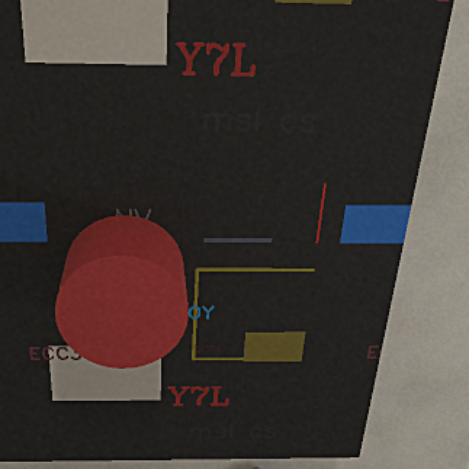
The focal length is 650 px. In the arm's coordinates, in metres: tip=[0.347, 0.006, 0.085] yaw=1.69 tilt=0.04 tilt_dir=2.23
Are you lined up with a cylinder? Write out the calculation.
Cylinder: pixel (122, 294)
Where the gripper would land: (120, 199)
Error right in the picture ≈ 0.000 m
Error up in the picture ≈ -0.015 m
Picture right, in the arm's axes = (cos(yaw), sin(yaw)) = (cos(1.69), sin(1.69)) = (-0.119, 0.993)
Picture up, in the arm's axes = (-sin(yaw), cos(yaw)) = (-0.993, -0.119)
Move = error right × picture right + error up × picture up = 0.000 × (-0.119, 0.993) + (-0.015) × (-0.993, -0.119) = (0.015, 0.002) m
Goal = tip + move = (0.347, 0.006) + (0.015, 0.002) = (0.362, 0.008) m
Length of the move = √(0.015² + 0.002²) = 0.015 m
Lined up (within 0.02 m)? 0.015 < 0.02, so yes
